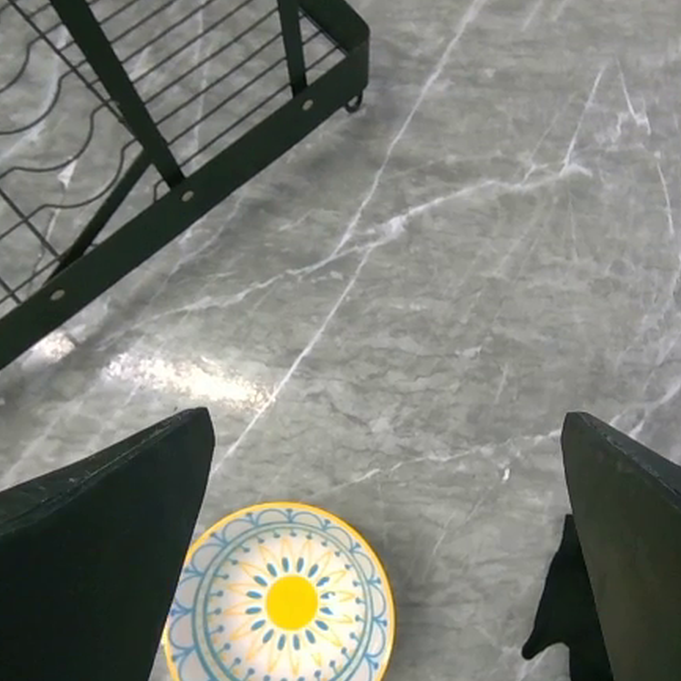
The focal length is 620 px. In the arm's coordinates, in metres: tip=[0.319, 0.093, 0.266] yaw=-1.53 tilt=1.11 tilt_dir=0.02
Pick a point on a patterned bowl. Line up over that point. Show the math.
Patterned bowl: at (279, 626)
Spot straight below the gripper: (384, 468)
Error right in the picture ≈ -0.063 m
Error up in the picture ≈ -0.094 m
Picture right, in the arm's axes = (cos(yaw), sin(yaw)) = (cos(-1.53), sin(-1.53)) = (0.041, -0.999)
Picture up, in the arm's axes = (-sin(yaw), cos(yaw)) = (0.999, 0.041)
Move = error right · picture right + error up · picture up = -0.063 · (0.041, -0.999) + (-0.094) · (0.999, 0.041) = (-0.096, 0.059) m
Target = tip + move = (0.319, 0.093) + (-0.096, 0.059) = (0.223, 0.152) m
Distance to move = √((-0.096)² + 0.059²) = 0.113 m
Lined up to begin with (within 0.02 m)? 0.113 ≥ 0.02, so no
